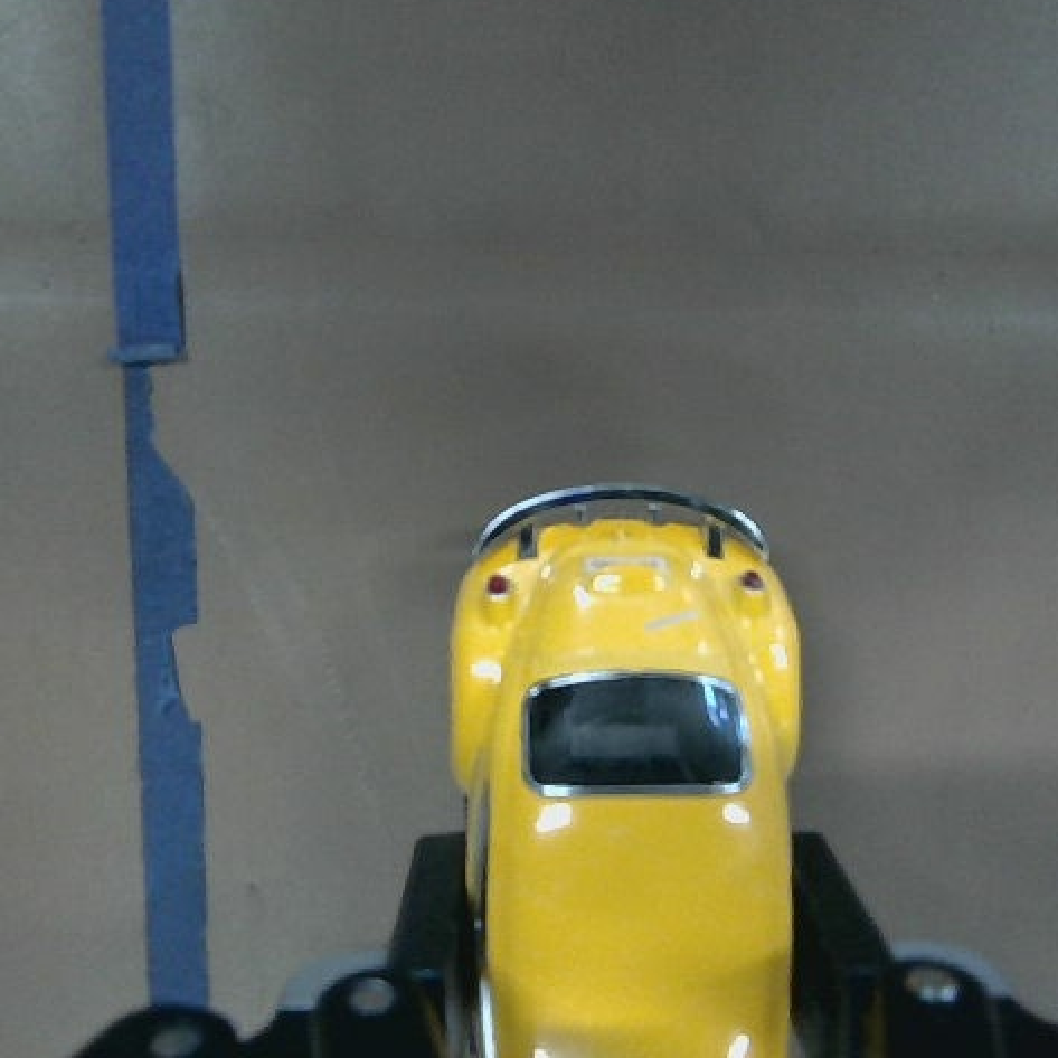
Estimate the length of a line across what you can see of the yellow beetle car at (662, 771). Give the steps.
Physical span ≈ 4.3 cm
Opposite edges: (455, 771), (788, 771)
Span in the image = 788 − 455 = 333 px
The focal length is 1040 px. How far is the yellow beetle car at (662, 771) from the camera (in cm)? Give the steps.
Distance from the camera = focal length × physical span / span in the image = 1040 × 4.3 / 333 = 13.4 cm
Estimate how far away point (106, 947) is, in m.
0.168
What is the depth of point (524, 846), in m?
0.121
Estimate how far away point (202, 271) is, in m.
0.154
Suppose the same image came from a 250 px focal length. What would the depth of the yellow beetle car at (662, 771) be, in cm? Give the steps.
Distance from the camera = focal length × physical span / span in the image = 250 × 4.3 / 333 = 3.2 cm
